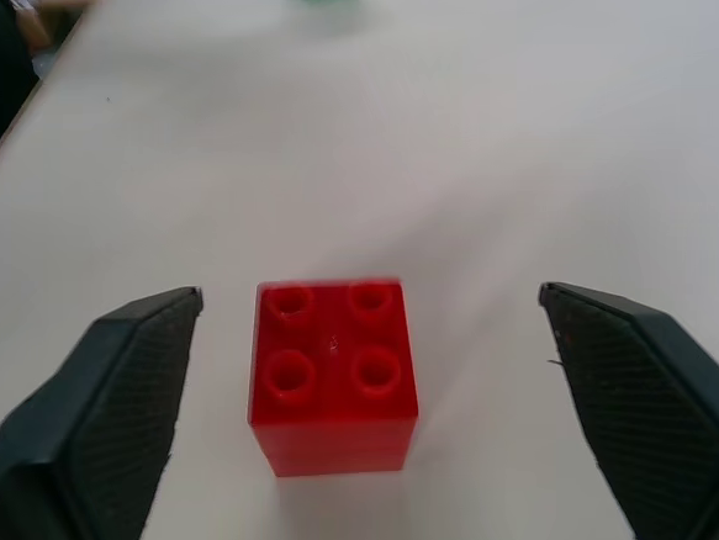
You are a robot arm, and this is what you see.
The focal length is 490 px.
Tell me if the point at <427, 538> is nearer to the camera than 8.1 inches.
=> yes
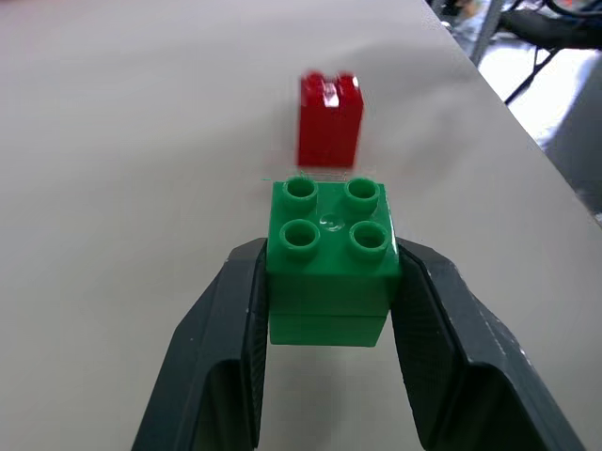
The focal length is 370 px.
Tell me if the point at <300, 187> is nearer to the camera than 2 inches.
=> no
